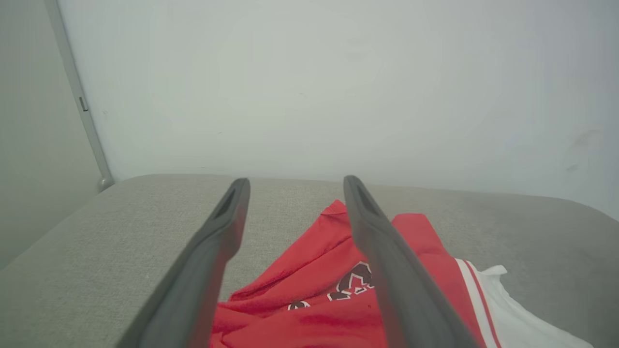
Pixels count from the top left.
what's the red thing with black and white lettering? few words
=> A crumpled garment, likely a shirt
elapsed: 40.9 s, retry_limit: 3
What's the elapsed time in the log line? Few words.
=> 40.9 s
Can you tell me whether point 205,276 or point 168,59 is closer to the camera? Tell me briefly.
=> Closer: point 205,276
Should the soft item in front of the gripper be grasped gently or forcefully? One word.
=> Gently
How far away does the shirt at pixel 310,285 sit from the point where this was shot? [inches] No need to be exact. Tell me briefly.
=> 10 inches, roughly.
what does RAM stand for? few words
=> Random access memory
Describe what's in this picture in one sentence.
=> Two dark gripper fingers reach over a crumpled red and white garment lying on a grey surface, with a plain pale wall behind it.
